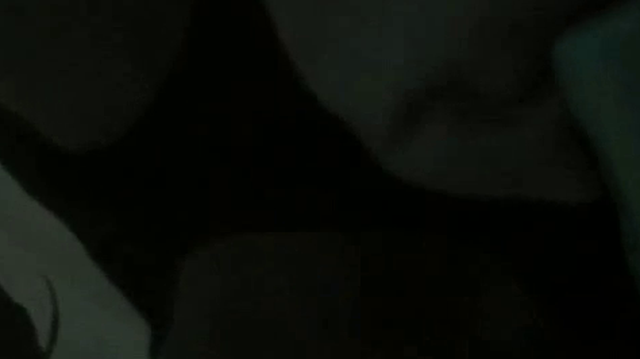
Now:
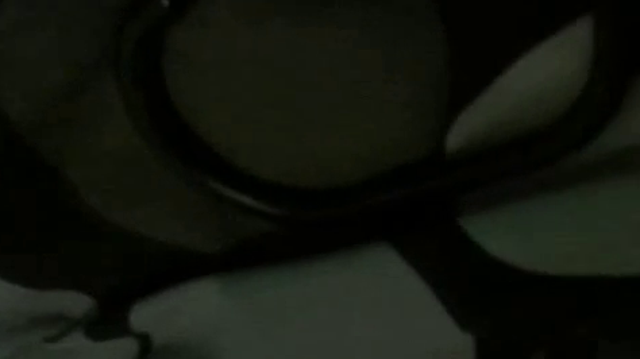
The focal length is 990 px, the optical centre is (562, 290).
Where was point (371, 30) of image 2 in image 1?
out of view
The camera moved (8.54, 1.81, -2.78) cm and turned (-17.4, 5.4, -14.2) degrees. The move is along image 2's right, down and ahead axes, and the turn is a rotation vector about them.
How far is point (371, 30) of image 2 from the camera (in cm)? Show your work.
Match in image 1: out of view, so can't triangulate
Estimated depth ≈ 16.9 cm
